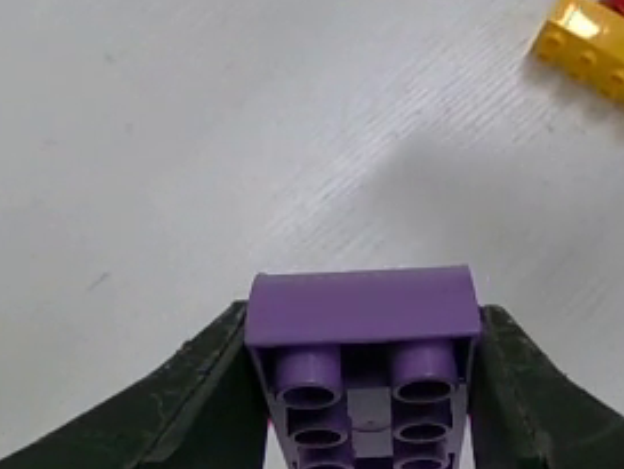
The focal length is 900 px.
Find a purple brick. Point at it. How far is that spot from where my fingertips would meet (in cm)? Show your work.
Where the fingertips would meet: pixel (366, 323), depth ≈ 14.9 cm
Purple brick: pixel (362, 355), depth ≈ 12.7 cm
Forward = object depth - fingertip depth = 12.7 - 14.9 = -2.2 cm
Right of the fingertips ≈ 0.0 cm
Down from the fingertips ≈ 0.2 cm
Total distance = √(forward² + right² + down²) = √((-2.2)² + 0.0² + 0.2²) = 2.2 cm
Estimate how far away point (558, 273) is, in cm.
38.7
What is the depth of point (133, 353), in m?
0.36
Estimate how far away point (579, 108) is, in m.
0.41
